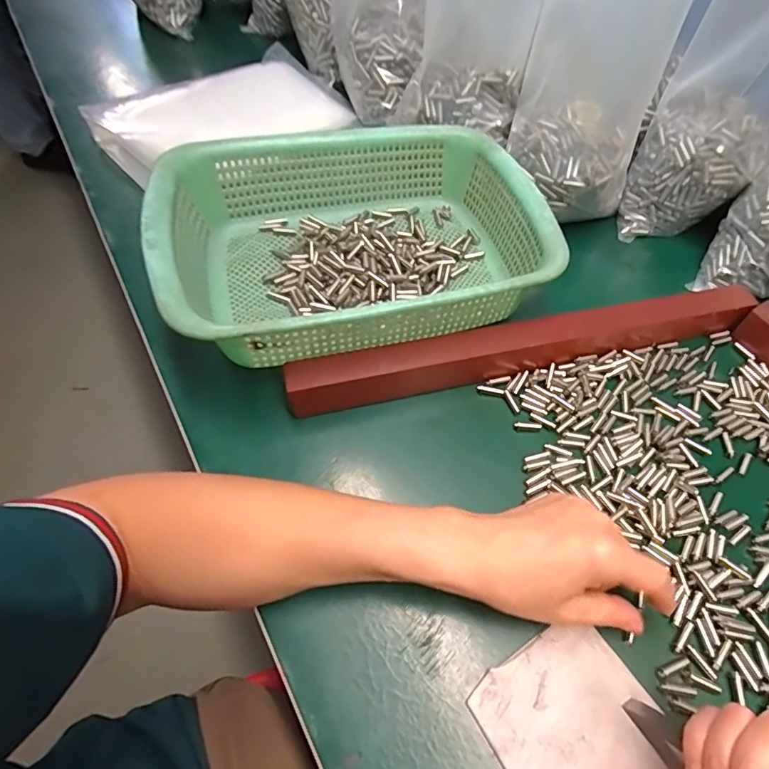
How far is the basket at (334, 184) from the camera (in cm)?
40.4
